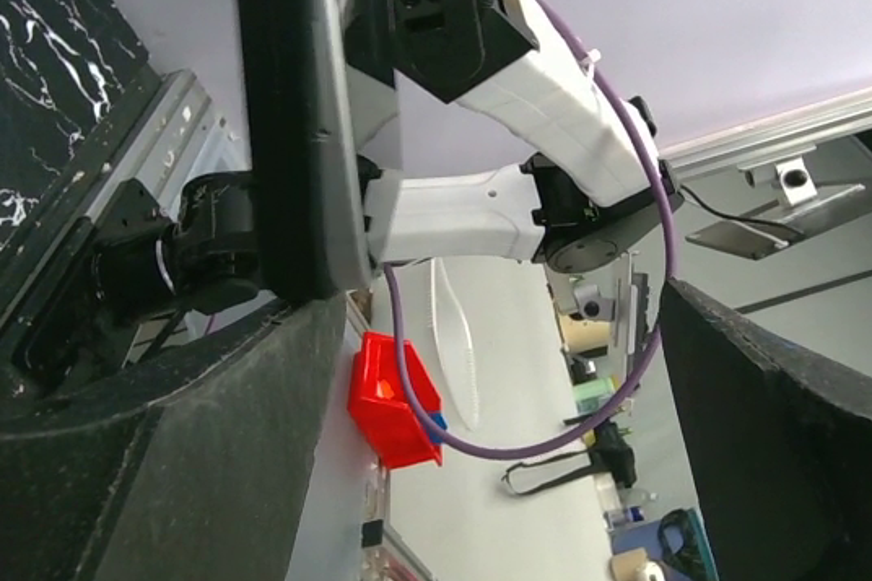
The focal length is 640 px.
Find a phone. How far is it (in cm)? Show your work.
Location: (293, 62)
Opposite edges: (243, 63), (342, 52)
Apparent size = √((342 − 243)² + (63 − 52)²) = 100 px
Real size ≈ 1.5 cm
Distance = focal length × real size / apparent size = 640 × 1.5 / 100 = 9.6 cm
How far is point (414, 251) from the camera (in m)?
0.48
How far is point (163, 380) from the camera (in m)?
0.08
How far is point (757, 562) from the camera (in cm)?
9.4
